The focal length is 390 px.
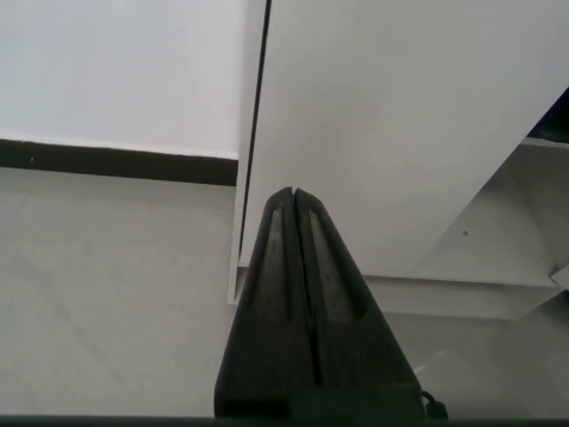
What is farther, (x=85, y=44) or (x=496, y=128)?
(x=85, y=44)

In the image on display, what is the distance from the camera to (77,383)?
571mm

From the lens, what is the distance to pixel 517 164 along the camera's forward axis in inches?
29.90

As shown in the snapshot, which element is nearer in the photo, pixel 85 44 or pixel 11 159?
pixel 85 44

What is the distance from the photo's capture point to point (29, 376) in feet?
1.857

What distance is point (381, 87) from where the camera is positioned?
0.344 m

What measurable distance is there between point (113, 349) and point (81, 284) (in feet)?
0.443

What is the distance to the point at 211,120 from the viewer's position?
2.348ft

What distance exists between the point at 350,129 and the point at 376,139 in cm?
3.1

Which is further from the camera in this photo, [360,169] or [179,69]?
[179,69]

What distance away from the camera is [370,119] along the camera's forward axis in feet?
1.213

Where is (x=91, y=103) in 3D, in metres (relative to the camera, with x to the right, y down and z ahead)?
(-0.348, -0.198, 0.680)

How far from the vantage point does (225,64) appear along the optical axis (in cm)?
63.3

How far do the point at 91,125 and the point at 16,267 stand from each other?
0.291 m

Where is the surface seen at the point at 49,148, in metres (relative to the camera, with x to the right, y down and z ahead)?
(-0.464, -0.127, 0.737)

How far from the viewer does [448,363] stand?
0.702 m

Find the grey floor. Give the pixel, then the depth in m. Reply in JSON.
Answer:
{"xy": [38, 297], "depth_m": 0.634}

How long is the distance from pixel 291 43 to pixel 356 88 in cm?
7.2
